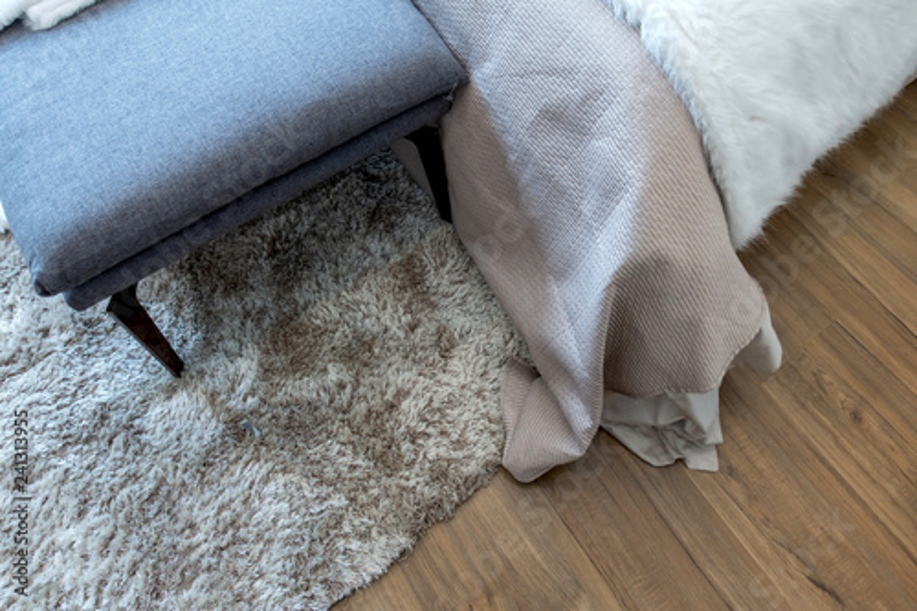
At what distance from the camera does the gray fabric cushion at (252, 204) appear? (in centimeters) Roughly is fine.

121 cm

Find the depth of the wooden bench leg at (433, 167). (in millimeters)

1408 mm

